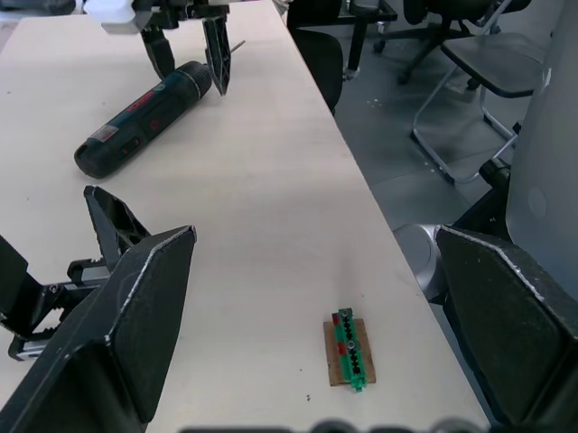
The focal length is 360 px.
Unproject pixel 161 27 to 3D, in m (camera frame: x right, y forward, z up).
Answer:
(-0.115, 0.315, 0.168)

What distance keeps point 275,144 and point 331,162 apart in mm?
60

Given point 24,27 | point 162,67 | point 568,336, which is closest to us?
point 568,336

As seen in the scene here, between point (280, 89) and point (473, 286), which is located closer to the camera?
point (473, 286)

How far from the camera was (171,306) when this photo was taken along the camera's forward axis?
0.263 ft

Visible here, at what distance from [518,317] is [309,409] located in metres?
0.172

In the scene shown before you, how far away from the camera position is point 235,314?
0.800ft

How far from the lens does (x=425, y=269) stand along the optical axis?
1.225 feet

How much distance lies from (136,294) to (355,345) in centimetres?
18.0

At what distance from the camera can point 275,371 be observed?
0.220m

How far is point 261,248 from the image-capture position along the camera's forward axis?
278mm

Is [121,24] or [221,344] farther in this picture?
[121,24]

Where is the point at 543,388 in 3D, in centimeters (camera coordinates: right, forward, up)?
(4.5, 6.2, -3.1)

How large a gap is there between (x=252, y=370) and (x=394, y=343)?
0.093 m

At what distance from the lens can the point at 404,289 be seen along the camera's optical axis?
10.04 inches

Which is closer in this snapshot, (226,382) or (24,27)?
(226,382)

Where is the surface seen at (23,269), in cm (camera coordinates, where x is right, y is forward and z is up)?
(-12.7, 16.7, -2.6)

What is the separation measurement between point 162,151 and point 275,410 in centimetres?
25.9

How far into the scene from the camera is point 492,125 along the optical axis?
1.419 m

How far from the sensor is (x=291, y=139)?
0.362m

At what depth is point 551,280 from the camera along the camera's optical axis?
0.219 feet

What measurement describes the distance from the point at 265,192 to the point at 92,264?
0.524 ft

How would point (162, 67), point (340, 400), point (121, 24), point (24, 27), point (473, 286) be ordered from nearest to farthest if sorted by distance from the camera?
point (473, 286)
point (340, 400)
point (121, 24)
point (162, 67)
point (24, 27)
